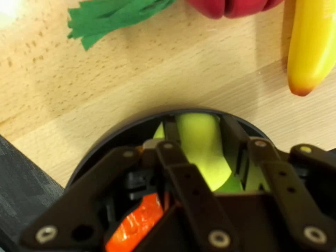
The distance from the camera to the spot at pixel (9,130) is 22.2 cm.
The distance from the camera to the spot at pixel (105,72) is 19.8 cm.
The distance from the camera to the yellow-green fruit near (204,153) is 16.0 cm.
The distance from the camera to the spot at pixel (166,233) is 7.8 cm.
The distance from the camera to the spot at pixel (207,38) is 18.7 cm.
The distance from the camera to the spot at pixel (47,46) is 18.6 cm.
